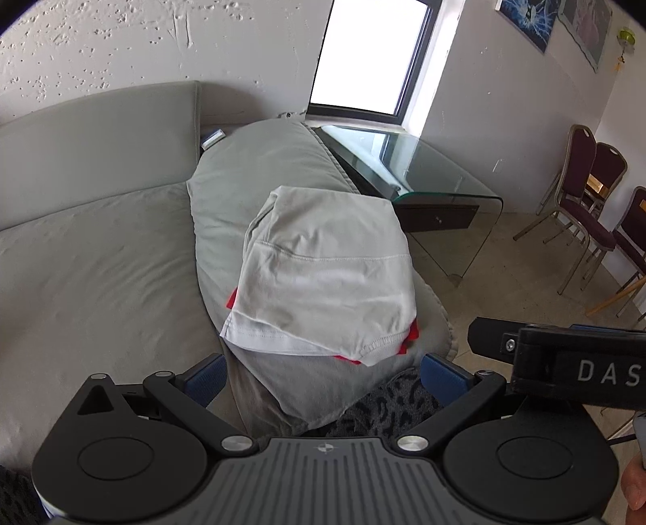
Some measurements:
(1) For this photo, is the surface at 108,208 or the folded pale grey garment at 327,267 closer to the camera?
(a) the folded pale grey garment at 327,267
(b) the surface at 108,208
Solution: (a)
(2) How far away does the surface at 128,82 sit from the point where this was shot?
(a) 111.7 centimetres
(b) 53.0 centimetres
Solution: (b)
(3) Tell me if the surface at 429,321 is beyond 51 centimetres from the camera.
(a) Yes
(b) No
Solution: (b)
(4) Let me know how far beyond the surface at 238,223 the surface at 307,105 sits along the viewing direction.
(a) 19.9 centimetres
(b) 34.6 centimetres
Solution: (b)
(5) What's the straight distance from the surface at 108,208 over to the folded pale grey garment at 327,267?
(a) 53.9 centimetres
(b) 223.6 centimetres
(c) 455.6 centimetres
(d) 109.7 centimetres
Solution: (a)
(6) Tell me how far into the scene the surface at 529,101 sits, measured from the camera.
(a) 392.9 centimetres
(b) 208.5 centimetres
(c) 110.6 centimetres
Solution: (c)
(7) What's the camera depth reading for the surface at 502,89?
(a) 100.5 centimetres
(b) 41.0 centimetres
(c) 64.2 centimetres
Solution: (a)
